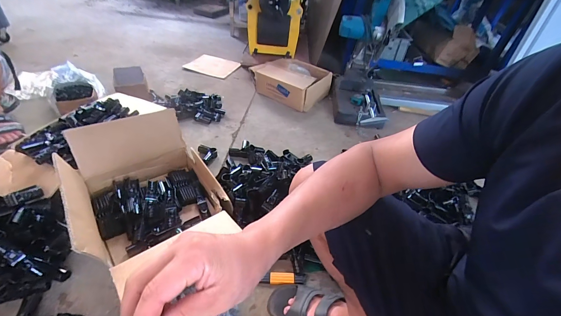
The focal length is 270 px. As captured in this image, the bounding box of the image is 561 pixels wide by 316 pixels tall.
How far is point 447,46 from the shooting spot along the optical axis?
1.897m

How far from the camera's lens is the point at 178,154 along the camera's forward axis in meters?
0.914

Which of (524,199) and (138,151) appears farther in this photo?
(138,151)

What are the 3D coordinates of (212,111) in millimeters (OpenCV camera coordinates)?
(-332, -229, 1322)

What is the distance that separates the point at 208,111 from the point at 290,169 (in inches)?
25.06

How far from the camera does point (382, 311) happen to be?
434mm

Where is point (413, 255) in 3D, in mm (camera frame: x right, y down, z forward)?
(219, 160, 447)

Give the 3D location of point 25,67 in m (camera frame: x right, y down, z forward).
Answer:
(-1.770, -0.626, 1.879)

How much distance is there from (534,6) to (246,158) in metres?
2.178

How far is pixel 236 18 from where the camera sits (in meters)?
2.401

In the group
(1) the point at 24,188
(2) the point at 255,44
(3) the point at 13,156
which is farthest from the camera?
(2) the point at 255,44

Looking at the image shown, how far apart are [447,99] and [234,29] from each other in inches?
71.86

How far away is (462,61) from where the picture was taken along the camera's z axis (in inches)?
76.31

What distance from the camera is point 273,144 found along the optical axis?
1196 millimetres

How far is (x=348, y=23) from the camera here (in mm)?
1492

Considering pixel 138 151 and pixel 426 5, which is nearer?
pixel 138 151

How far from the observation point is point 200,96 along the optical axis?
1385mm

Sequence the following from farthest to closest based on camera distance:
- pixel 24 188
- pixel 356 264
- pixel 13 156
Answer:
pixel 13 156 > pixel 24 188 > pixel 356 264

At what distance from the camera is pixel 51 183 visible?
30.66 inches

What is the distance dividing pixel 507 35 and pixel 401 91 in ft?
2.708

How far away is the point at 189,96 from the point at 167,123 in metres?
0.553

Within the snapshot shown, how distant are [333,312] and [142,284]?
559 millimetres

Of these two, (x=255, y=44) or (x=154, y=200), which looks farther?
(x=255, y=44)
